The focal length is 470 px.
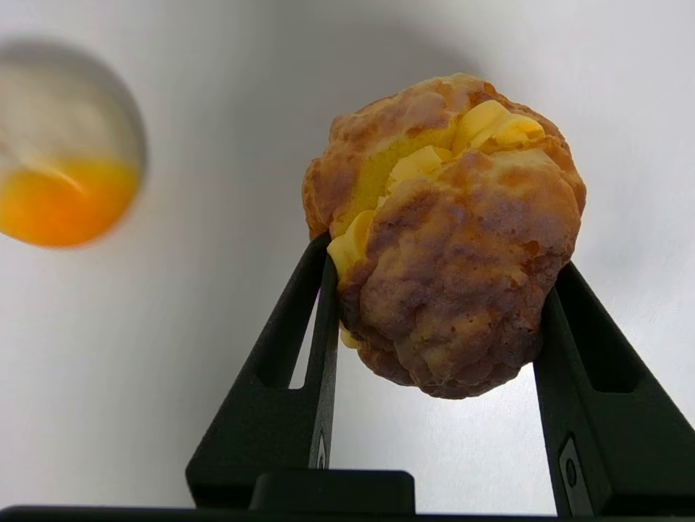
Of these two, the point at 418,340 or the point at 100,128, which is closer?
the point at 418,340

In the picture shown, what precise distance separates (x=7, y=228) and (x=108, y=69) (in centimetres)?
7.2

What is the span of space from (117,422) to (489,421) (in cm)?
17.5

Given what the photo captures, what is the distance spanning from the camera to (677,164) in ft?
0.573

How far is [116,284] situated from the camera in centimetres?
21.4

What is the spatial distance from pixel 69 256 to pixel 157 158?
6.0cm

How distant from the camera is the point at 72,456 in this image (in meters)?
0.239

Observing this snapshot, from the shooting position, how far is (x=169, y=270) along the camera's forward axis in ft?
0.688

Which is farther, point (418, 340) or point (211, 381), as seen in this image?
point (211, 381)

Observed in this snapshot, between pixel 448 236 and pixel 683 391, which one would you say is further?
pixel 683 391

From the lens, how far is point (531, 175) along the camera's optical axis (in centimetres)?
9.5

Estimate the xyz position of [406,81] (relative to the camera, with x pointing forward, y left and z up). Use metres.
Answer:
(0.180, -0.023, 0.069)

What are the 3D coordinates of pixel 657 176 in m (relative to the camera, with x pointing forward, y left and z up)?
(0.177, -0.124, 0.034)

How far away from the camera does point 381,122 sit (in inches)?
4.70

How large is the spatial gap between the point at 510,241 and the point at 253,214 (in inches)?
5.03

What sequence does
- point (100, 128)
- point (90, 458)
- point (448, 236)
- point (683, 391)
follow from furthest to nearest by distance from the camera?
point (90, 458), point (683, 391), point (100, 128), point (448, 236)

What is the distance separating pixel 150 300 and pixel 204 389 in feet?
0.155

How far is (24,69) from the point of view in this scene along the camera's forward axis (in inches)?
6.51

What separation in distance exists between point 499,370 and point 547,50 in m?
0.130

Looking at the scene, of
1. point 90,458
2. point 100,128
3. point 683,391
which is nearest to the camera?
point 100,128

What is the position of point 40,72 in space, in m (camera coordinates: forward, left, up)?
(0.166, 0.103, 0.063)

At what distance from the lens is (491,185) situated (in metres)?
0.095

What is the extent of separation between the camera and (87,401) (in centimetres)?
23.0
